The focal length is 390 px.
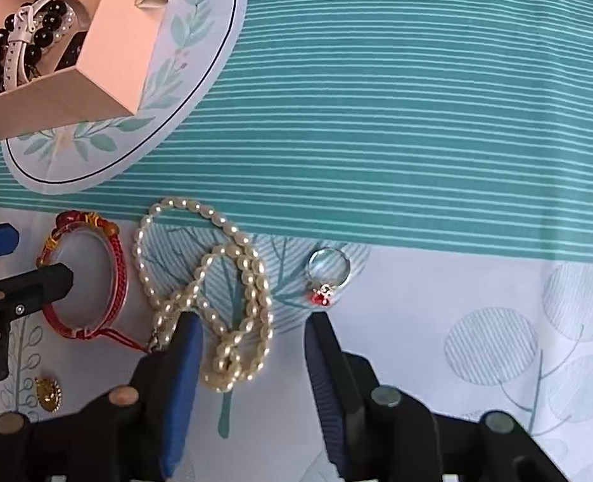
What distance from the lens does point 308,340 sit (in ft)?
0.377

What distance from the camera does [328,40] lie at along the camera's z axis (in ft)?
0.548

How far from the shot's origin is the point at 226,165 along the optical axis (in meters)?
0.165

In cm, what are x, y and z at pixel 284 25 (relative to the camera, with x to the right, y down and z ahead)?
(-0.4, -10.8, 17.4)

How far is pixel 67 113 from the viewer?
18.1 centimetres

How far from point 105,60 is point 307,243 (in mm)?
129

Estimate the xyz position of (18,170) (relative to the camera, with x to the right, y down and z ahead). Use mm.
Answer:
(-180, -45, 202)

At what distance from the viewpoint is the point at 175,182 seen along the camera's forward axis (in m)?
0.170

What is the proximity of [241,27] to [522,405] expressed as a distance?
0.712ft

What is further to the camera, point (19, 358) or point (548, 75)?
point (19, 358)

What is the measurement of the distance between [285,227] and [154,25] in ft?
0.485

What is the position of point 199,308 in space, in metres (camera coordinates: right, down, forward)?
(-0.039, 0.028, 0.155)

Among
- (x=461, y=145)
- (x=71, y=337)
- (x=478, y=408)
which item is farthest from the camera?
(x=71, y=337)

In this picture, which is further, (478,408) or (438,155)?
(438,155)

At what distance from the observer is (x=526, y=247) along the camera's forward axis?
0.131 metres

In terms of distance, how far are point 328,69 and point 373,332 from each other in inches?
4.51

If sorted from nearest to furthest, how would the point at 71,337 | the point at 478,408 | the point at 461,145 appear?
the point at 478,408, the point at 461,145, the point at 71,337

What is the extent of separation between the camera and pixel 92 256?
0.172 metres

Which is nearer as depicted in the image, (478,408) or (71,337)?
(478,408)

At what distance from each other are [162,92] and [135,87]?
16 mm

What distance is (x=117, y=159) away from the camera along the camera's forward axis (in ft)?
0.595

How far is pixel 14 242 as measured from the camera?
185mm

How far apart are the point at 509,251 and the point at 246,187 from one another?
0.110m
